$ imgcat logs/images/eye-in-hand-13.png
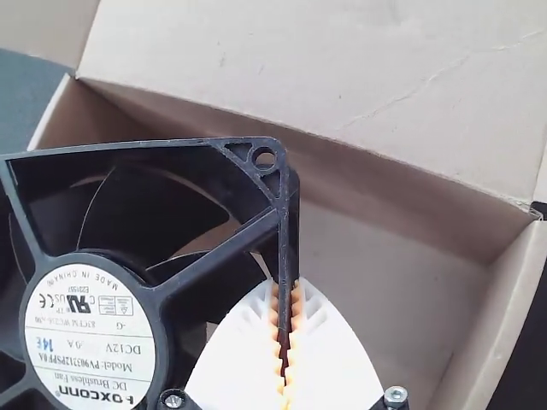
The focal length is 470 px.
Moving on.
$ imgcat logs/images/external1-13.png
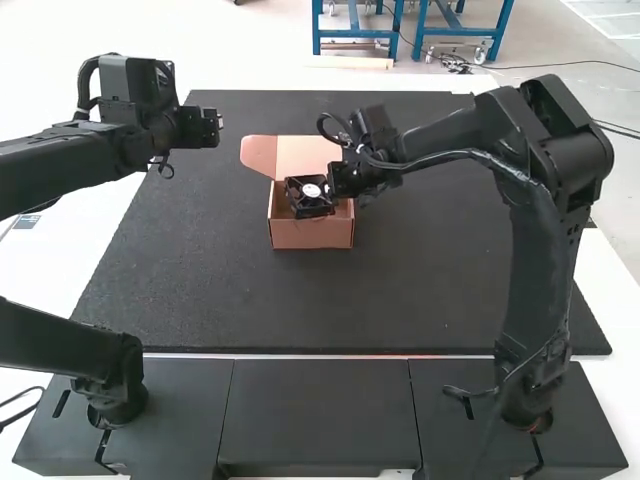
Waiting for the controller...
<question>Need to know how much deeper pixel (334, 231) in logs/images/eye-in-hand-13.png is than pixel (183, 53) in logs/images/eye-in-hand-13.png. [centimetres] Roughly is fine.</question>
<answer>7</answer>
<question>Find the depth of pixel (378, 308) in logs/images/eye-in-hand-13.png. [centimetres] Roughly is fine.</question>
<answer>20</answer>
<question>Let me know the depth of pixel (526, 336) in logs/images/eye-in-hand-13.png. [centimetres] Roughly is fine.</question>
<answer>17</answer>
